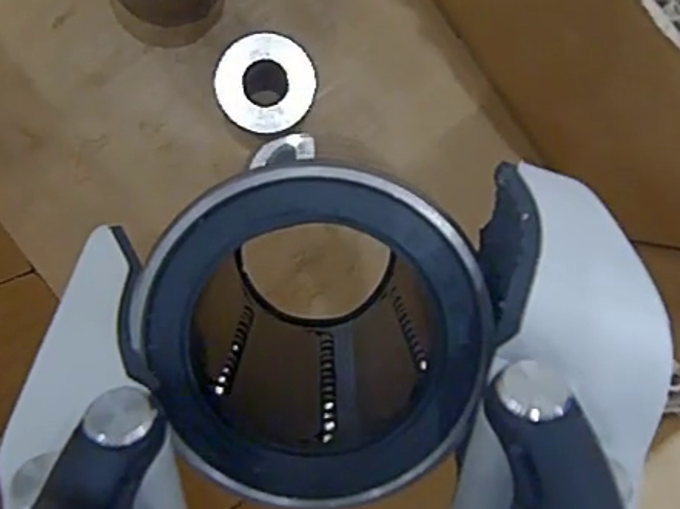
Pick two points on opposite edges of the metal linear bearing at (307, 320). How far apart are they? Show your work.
True span ≈ 4.9 cm
Edges: (221, 185), (412, 484)
Span in pixels = √((412 - 221)² + (484 - 185)²) = 355 px
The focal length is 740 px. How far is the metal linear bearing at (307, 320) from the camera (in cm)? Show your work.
Depth = focal length · true span / span in pixels = 740 · 4.9 / 355 = 10.2 cm
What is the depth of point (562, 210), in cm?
10.5
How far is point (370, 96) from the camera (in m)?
0.332
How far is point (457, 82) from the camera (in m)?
0.333
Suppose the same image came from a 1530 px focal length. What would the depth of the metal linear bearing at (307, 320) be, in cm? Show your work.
Depth = focal length · true span / span in pixels = 1530 · 4.9 / 355 = 21.1 cm
